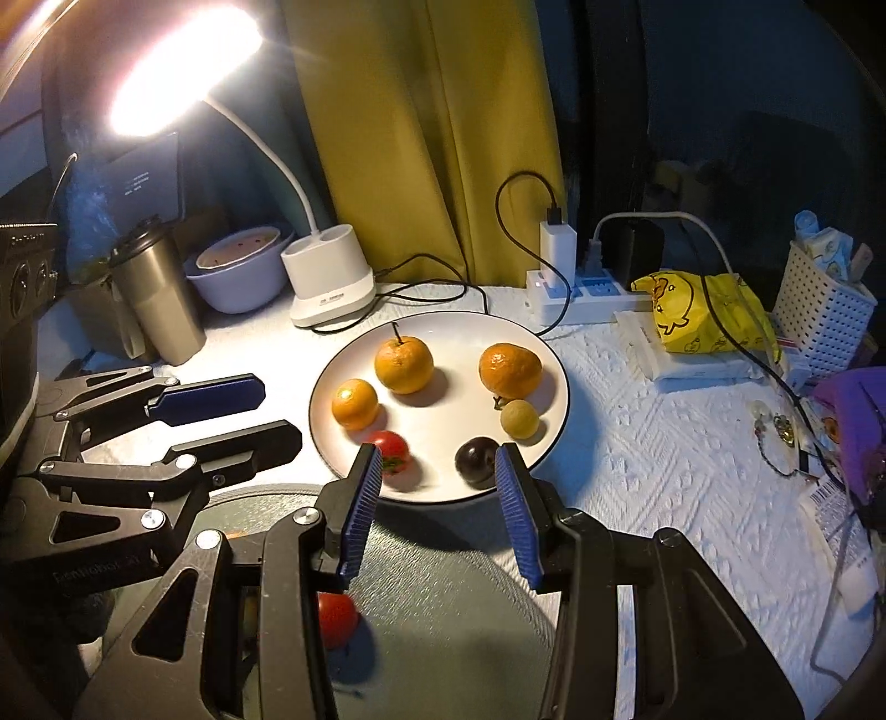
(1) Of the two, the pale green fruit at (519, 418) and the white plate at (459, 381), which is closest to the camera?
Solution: the pale green fruit
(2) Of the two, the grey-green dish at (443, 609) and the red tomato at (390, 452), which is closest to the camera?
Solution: the grey-green dish
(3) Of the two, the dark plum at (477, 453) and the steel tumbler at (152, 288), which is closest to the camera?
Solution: the dark plum
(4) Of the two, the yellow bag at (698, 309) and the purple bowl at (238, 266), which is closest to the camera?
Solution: the yellow bag
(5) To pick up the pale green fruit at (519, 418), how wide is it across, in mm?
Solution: The pale green fruit at (519, 418): about 26 mm.
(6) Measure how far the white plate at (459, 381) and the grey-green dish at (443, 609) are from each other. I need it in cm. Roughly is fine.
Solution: Best guess: 16 cm.
